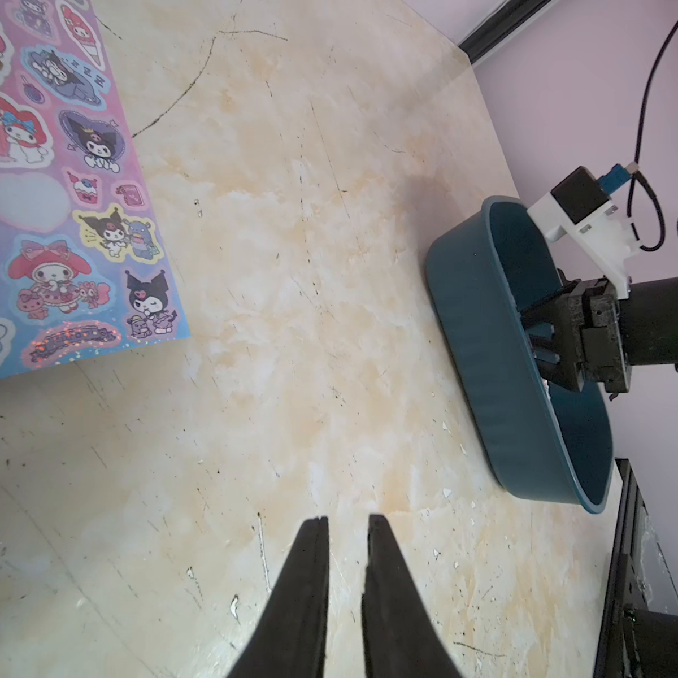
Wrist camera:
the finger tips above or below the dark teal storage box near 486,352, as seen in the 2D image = below
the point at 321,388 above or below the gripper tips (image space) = above
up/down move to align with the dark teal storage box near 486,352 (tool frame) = down 6.2 cm
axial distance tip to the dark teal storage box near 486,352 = 19.0 cm
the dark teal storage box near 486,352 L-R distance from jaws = right 11.3 cm
